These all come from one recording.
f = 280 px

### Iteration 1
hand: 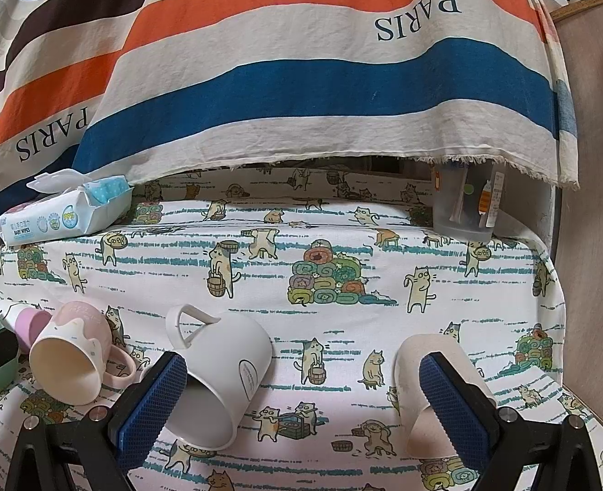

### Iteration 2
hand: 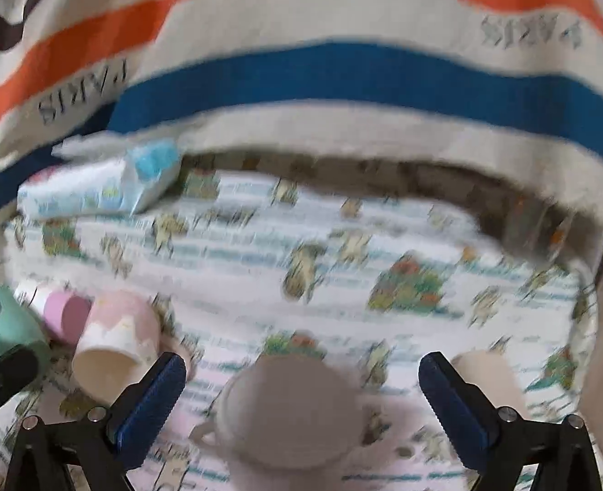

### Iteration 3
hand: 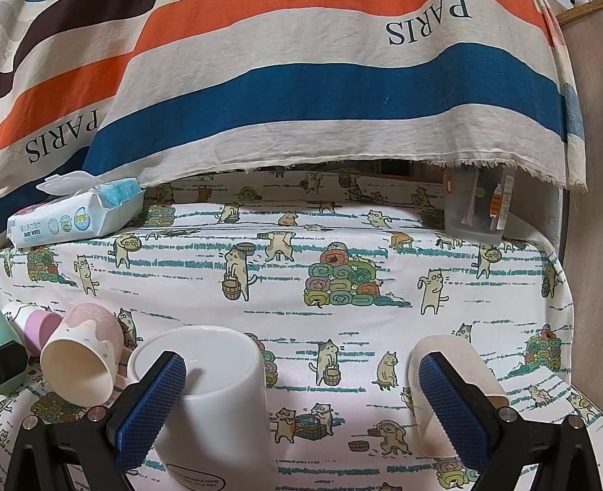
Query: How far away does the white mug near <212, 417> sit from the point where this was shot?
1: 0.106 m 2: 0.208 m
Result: 1
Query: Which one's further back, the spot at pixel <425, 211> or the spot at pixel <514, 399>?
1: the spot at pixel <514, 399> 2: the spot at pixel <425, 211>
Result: 2
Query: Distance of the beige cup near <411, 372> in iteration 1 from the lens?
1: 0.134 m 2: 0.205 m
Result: 2
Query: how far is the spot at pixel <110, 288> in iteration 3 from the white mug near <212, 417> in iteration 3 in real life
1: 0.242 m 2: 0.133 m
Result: 1
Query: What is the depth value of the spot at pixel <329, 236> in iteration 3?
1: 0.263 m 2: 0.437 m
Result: 1
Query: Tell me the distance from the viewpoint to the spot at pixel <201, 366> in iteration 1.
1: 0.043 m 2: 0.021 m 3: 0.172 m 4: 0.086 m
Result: 3
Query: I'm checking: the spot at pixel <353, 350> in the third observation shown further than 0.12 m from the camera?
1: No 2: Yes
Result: 2
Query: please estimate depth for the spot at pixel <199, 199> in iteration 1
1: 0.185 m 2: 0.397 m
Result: 2
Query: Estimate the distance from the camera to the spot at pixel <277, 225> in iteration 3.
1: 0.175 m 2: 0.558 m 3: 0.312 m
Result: 3
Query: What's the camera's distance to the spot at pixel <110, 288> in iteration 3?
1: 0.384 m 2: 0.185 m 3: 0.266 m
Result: 3
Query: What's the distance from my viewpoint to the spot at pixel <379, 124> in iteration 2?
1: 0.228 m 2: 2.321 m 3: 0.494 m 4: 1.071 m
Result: 1
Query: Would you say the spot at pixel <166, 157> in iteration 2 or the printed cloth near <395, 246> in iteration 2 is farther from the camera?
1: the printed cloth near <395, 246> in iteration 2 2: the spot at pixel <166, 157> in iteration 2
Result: 2
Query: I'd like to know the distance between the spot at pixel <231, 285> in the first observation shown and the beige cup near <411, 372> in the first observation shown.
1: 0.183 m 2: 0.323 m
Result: 1
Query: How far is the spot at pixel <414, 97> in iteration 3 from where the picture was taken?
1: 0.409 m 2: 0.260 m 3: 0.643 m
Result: 2
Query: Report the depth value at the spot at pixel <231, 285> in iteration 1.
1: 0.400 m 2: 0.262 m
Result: 2
